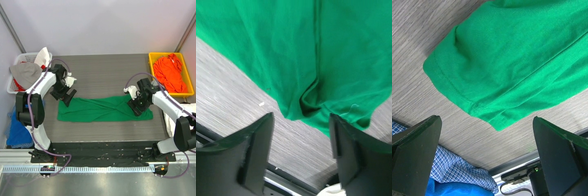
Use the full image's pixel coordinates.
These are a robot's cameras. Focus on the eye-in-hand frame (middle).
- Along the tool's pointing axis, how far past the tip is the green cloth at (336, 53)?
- The green cloth at (336, 53): 5 cm.
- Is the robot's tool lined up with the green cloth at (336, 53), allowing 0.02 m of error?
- nope
